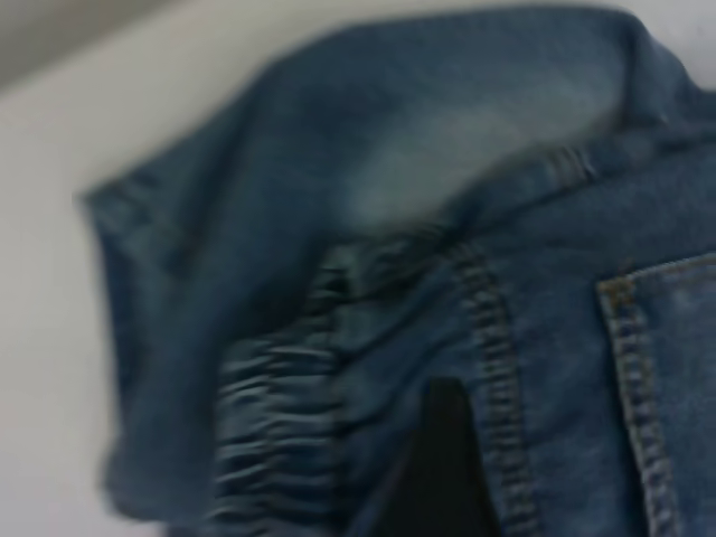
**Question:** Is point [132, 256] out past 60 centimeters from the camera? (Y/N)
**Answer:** N.

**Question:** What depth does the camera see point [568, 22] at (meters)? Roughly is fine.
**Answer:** Its depth is about 0.27 meters.

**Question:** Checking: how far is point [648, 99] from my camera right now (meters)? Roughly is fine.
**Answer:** Around 0.27 meters.

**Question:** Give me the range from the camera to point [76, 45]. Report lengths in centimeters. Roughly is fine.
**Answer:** 29 centimeters.

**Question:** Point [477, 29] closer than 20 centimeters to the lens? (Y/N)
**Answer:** N.

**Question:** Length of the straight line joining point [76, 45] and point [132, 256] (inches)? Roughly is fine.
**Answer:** My estimate is 4 inches.

